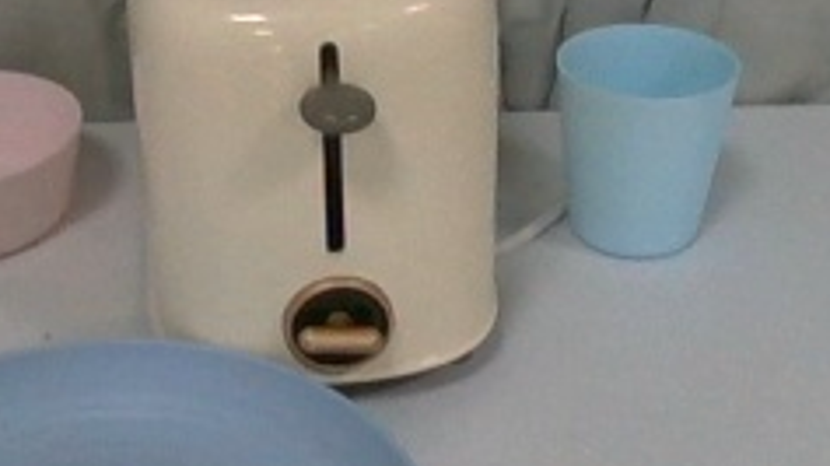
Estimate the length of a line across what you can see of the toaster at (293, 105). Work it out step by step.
True size: about 12.6 cm
Edges: (134, 105), (495, 105)
Size in pixels = 495 - 134 = 361 px
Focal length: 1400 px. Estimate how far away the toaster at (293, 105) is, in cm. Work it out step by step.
Depth = focal length * true size / size in pixels = 1400 * 12.6 / 361 = 48.9 cm
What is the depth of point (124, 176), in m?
0.671
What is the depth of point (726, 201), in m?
0.648
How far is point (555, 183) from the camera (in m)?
0.657
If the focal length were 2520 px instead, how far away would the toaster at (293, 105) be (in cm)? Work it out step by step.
Depth = focal length * true size / size in pixels = 2520 * 12.6 / 361 = 88.0 cm
